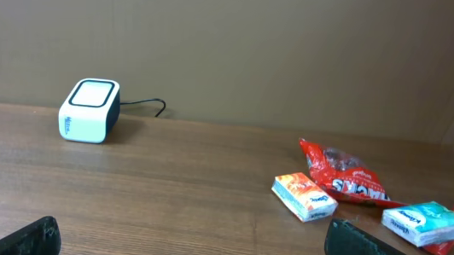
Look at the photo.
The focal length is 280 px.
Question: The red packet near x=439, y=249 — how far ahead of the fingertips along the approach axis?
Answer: 17.0 cm

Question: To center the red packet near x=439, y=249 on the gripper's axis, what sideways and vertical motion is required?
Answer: 29.4 cm right, 19.6 cm down

